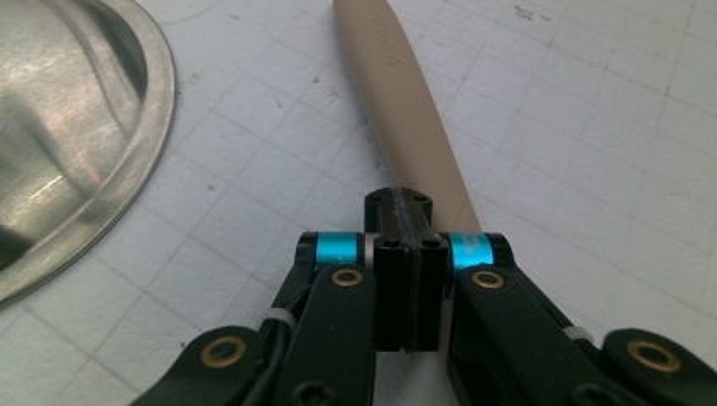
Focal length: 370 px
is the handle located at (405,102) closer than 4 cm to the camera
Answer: Nope
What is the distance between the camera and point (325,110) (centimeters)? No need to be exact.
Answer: 13 cm
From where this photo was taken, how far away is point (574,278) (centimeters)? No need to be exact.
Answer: 11 cm
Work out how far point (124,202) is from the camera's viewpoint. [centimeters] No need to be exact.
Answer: 11 cm
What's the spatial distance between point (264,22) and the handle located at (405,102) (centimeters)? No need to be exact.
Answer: 8 cm
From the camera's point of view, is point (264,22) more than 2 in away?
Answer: Yep
